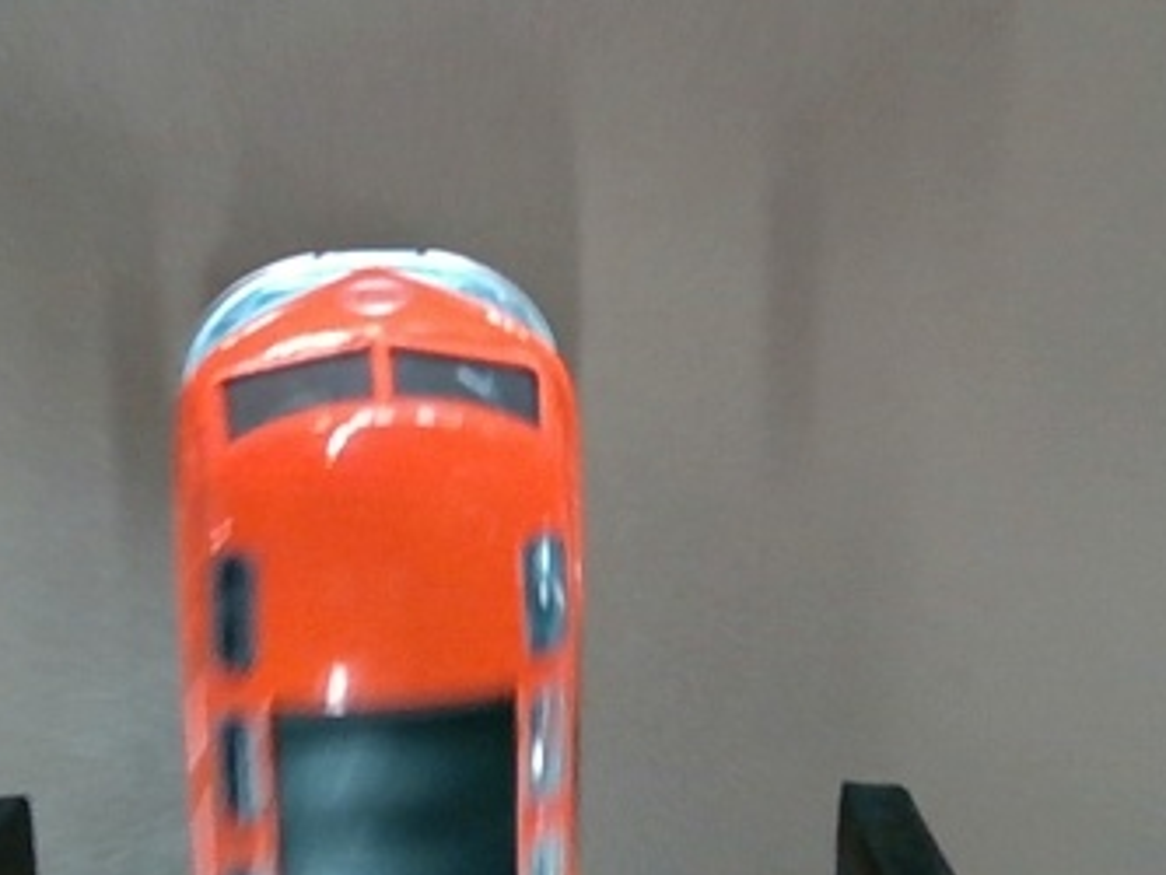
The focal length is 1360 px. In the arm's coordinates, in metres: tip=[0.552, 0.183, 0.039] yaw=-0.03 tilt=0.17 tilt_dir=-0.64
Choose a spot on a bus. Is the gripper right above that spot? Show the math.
Bus: pixel (390, 677)
Where the gripper would land: (443, 818)
Gap right in the image ≈ -0.006 m
Gap up in the image ≈ 0.026 m
Image right, in the arm's axes = (cos(yaw), sin(yaw)) = (cos(-0.03), sin(-0.03)) = (1.000, -0.030)
Image up, in the arm's axes = (-sin(yaw), cos(yaw)) = (0.030, 1.000)
Move = gap right · image right + gap up · image up = -0.006 · (1.000, -0.030) + 0.026 · (0.030, 1.000) = (-0.005, 0.026) m
Target = tip + move = (0.552, 0.183) + (-0.005, 0.026) = (0.547, 0.209) m
Distance to move = √((-0.005)² + 0.026²) = 0.026 m
Lined up (within 0.02 m)? 0.026 ≥ 0.02, so no
